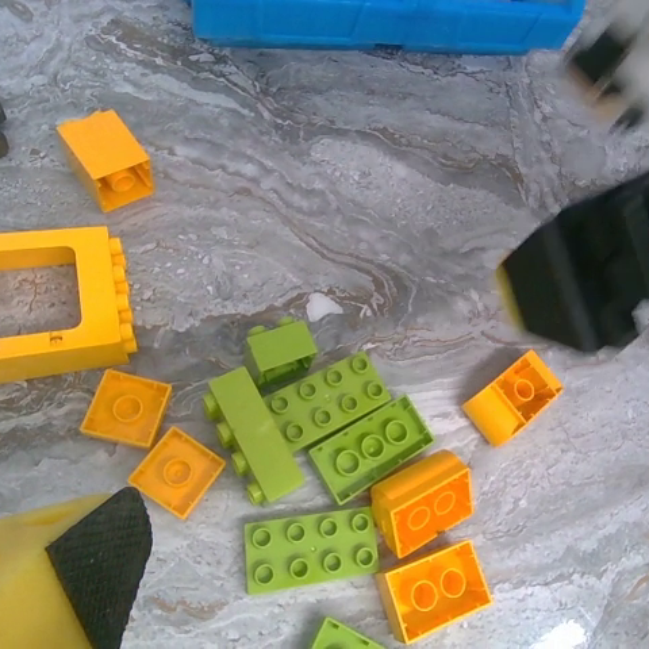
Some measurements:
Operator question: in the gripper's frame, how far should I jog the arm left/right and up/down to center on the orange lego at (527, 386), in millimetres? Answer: It's 76 millimetres to the right and 98 millimetres down in the gripper's frame.
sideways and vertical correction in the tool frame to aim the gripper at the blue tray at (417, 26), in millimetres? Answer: The sideways and vertical offset from the gripper's axis to the blue tray at (417, 26) is 11 millimetres to the right and 104 millimetres up.
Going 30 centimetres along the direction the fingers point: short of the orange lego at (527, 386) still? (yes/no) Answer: no
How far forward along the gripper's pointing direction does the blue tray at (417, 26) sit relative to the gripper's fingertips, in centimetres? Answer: The blue tray at (417, 26) is 38.1 centimetres ahead.
